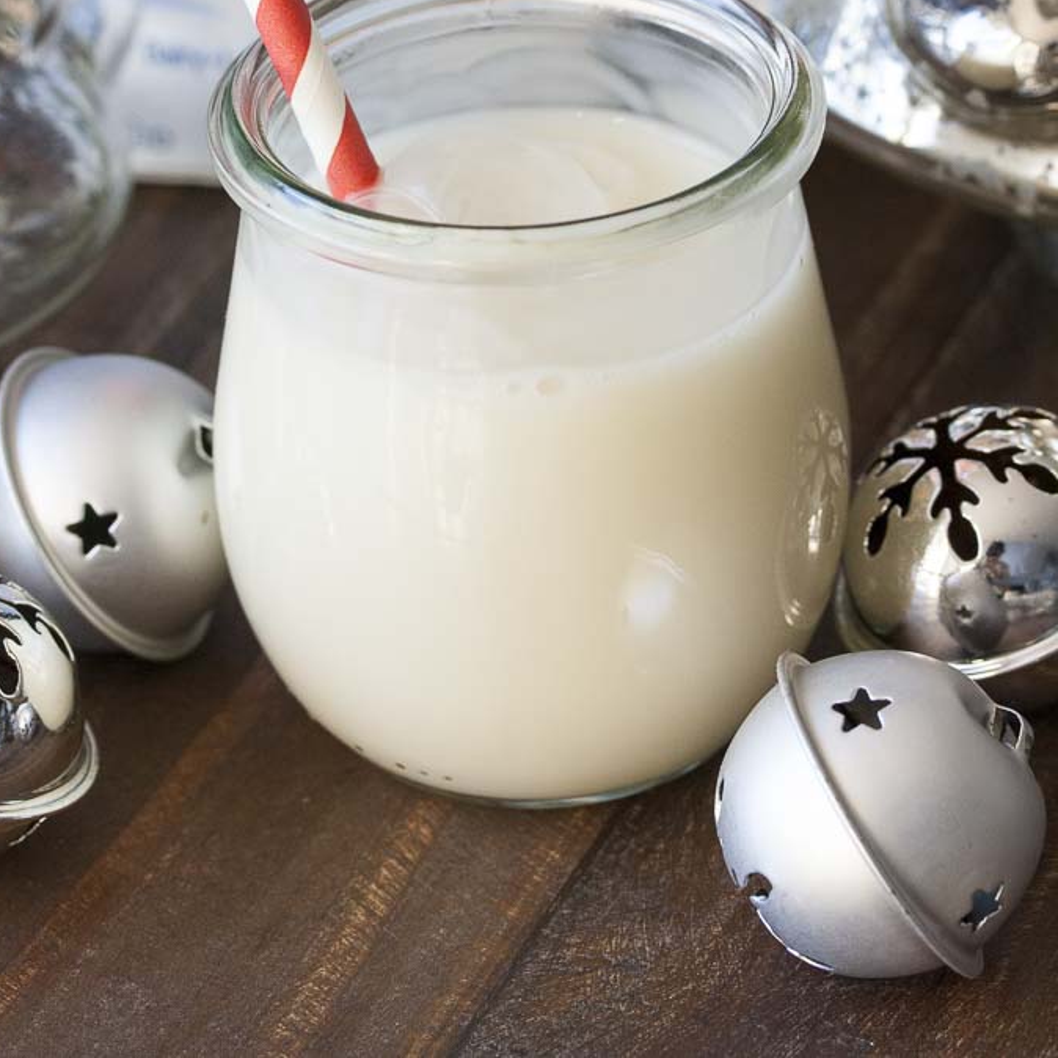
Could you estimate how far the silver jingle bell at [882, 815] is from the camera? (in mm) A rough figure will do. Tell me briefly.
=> The camera is 383 mm from the silver jingle bell at [882, 815].
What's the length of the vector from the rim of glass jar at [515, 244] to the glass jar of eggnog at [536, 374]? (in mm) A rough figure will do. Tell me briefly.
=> Just about 18 mm.
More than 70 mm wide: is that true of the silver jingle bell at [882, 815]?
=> No.
